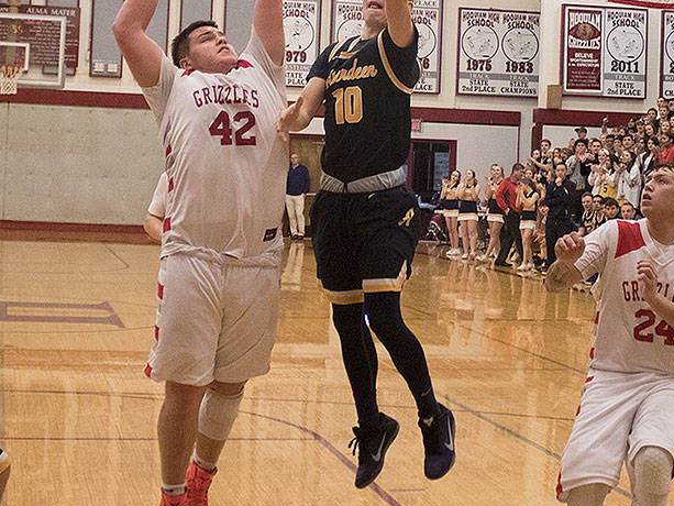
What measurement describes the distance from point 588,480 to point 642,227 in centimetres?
97

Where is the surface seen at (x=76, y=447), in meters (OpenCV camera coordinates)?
(-1.31, 0.97, 5.85)

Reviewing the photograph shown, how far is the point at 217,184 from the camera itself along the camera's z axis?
12.7 feet

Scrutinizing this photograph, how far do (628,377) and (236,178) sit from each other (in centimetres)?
153

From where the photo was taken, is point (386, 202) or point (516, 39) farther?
point (516, 39)

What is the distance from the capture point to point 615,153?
60.7 ft

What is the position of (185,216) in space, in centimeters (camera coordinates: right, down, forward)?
(-51, -12, 389)

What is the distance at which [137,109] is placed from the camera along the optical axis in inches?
870

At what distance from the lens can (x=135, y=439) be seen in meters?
6.09

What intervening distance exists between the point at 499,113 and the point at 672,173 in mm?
19419

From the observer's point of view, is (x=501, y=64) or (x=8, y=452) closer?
(x=8, y=452)

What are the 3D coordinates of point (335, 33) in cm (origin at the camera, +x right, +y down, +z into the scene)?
(-2, -426, 2236)

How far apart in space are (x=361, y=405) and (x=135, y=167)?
18.5 m

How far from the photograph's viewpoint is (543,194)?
17180 mm

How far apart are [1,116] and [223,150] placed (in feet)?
62.2

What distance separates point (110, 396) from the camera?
712cm

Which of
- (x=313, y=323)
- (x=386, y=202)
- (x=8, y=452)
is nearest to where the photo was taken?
(x=386, y=202)

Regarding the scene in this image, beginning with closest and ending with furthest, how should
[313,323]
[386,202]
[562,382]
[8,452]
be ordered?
[386,202]
[8,452]
[562,382]
[313,323]

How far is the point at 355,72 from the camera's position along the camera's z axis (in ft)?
13.7

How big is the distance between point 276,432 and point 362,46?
283 cm

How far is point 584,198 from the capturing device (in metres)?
16.9

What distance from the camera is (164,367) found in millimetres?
3839

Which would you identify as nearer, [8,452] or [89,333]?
[8,452]
